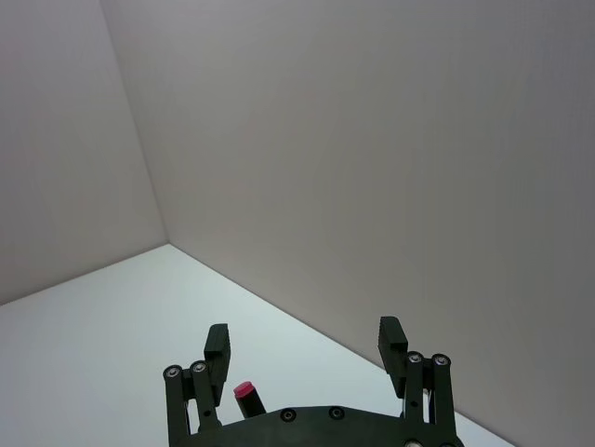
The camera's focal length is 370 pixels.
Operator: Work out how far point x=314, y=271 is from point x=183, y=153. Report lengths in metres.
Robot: 0.307 meters
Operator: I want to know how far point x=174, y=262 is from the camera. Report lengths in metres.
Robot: 0.695 meters
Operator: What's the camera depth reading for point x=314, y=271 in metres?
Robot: 0.454 meters
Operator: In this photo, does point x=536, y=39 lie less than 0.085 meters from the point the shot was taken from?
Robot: No
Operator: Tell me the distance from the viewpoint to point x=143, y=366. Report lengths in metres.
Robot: 0.471 meters
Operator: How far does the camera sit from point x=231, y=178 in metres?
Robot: 0.520 meters
